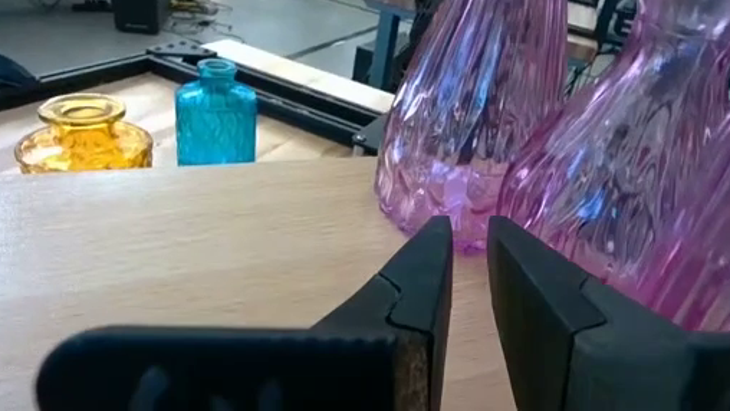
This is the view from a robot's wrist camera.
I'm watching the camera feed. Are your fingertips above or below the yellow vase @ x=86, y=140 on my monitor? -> In the picture, the fingertips are below the yellow vase @ x=86, y=140.
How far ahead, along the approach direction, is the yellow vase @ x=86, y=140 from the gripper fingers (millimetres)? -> The forward offset of the yellow vase @ x=86, y=140 from the gripper's fingertips along the approach axis is 178 millimetres.
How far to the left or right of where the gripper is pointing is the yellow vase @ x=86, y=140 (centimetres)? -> With respect to the gripper tips, the lateral displacement of the yellow vase @ x=86, y=140 is 22.8 centimetres left.
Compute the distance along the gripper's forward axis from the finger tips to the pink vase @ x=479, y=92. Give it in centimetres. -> Along where the gripper points, the separation between its tips and the pink vase @ x=479, y=92 is 5.3 centimetres.
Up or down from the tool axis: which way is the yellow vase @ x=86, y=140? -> In the tool frame, the vertical direction toward the yellow vase @ x=86, y=140 is down.
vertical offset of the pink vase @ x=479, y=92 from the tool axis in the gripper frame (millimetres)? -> The up/down offset of the pink vase @ x=479, y=92 from the tool axis, in the gripper frame, is 23 millimetres up.
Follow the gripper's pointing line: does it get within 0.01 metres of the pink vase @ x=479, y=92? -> No.
